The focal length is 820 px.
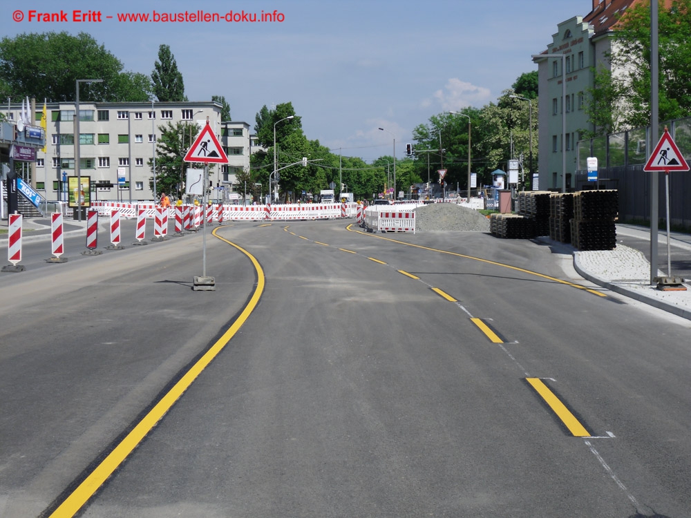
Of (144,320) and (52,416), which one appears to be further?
(144,320)

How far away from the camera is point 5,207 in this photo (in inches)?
2090

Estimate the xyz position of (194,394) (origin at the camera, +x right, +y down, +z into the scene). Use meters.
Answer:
(-1.32, 1.19, 7.14)

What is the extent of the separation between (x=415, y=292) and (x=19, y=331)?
23.7 ft

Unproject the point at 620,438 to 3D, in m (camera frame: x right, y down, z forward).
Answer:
(2.00, 1.30, 5.95)

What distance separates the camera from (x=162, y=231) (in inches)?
1356

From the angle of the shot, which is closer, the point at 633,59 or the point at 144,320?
the point at 144,320

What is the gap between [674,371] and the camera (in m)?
8.37

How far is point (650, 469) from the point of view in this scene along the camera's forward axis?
5258 mm

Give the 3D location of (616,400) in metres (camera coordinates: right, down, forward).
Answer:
(2.34, 1.23, 7.08)

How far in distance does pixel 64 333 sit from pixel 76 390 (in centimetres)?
332

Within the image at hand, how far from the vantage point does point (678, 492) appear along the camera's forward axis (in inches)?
190

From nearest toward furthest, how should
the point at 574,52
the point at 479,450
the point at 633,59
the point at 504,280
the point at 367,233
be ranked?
the point at 479,450
the point at 504,280
the point at 367,233
the point at 633,59
the point at 574,52

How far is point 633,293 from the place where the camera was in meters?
14.9

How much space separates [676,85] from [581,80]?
29.0 metres

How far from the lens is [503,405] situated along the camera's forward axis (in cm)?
686

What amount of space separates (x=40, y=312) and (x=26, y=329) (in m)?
1.59

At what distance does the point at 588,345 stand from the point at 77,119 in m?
43.5

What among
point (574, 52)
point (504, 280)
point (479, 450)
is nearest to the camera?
point (479, 450)

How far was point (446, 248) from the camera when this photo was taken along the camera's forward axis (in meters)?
28.2

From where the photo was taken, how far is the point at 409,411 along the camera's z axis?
21.8 feet

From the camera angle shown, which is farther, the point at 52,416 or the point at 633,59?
the point at 633,59

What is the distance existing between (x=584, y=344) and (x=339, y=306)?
4401mm
